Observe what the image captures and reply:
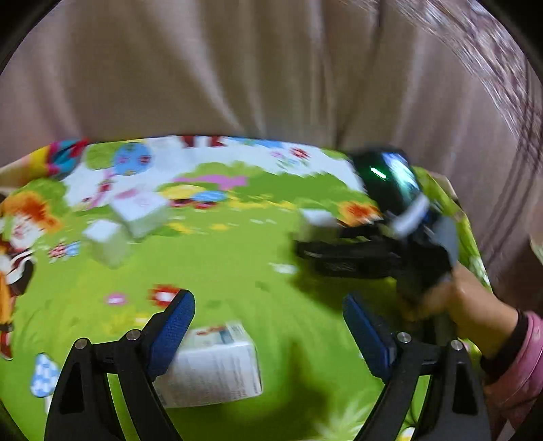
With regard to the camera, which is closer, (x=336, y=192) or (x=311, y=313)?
(x=311, y=313)

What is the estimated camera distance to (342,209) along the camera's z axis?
1.212ft

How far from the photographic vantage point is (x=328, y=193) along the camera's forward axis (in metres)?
0.409

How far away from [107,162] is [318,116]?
1.680ft

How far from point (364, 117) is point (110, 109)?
0.606 meters

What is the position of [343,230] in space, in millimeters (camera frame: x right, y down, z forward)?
(96, -5, 254)

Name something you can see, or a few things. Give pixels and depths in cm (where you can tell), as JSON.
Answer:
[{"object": "box", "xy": [210, 366]}, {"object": "cloth", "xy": [221, 271], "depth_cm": 21.6}]

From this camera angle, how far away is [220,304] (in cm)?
18.4

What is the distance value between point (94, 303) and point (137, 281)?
0.189 ft

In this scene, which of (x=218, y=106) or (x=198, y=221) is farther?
(x=218, y=106)

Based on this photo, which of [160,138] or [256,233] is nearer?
[256,233]

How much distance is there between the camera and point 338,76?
360 millimetres

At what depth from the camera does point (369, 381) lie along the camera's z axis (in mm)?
132

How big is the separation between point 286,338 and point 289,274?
76mm

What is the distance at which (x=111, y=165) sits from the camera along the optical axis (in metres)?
0.356

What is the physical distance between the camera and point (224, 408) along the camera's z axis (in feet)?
0.358

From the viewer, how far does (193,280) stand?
0.661ft

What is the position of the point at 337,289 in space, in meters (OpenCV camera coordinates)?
(0.076, 0.061, 0.216)
